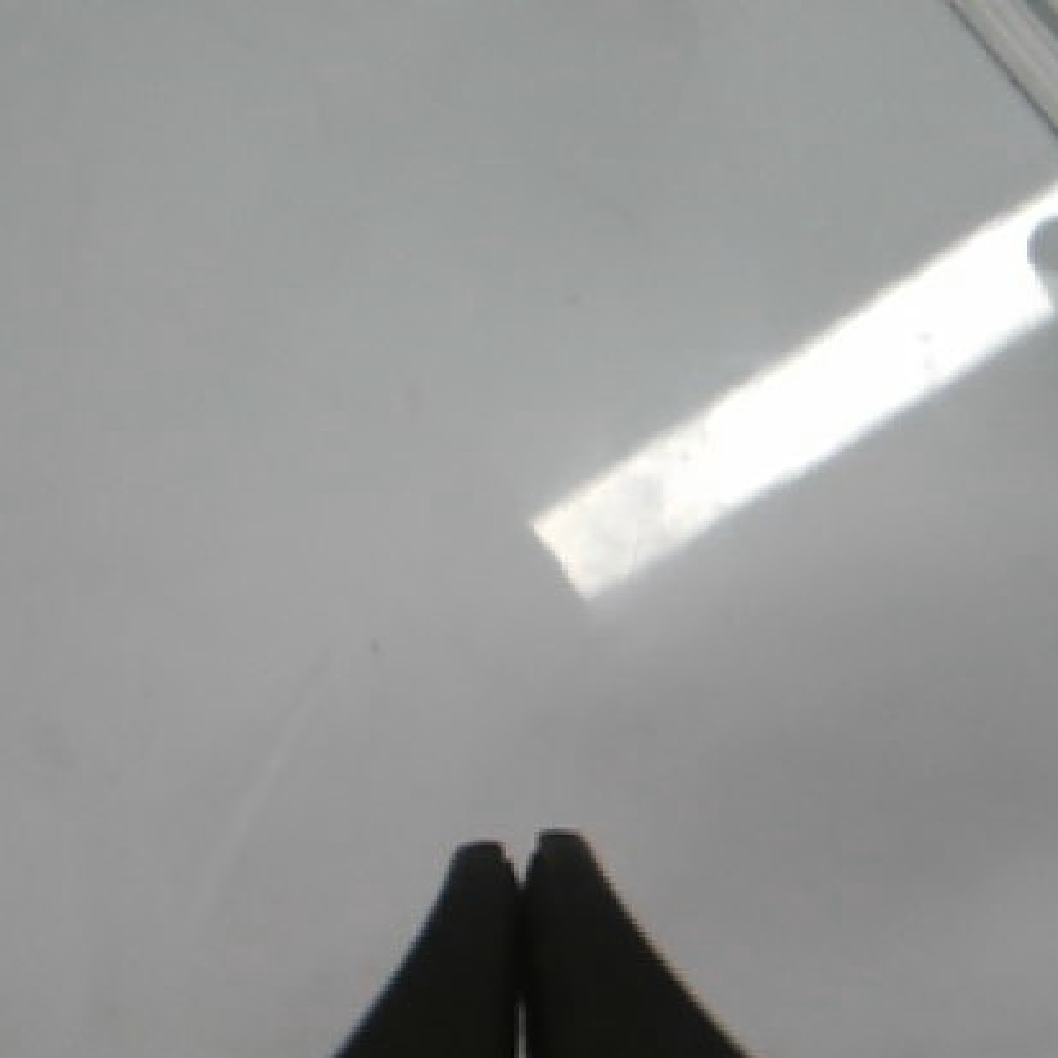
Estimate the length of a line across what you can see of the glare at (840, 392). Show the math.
Actual span ≈ 2.2 cm
Opposite edges: (807, 342), (866, 432)
Apparent span = √((866 − 807)² + (432 − 342)²) = 108 px
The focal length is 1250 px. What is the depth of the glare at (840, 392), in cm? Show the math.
Depth = focal length × actual span ÷ apparent span = 1250 × 2.2 ÷ 108 = 25.5 cm
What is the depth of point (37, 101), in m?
0.348
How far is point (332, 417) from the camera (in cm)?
29.1
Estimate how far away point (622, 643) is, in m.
0.252
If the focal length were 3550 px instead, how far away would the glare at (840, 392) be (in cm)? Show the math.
Depth = focal length × actual span ÷ apparent span = 3550 × 2.2 ÷ 108 = 72.3 cm
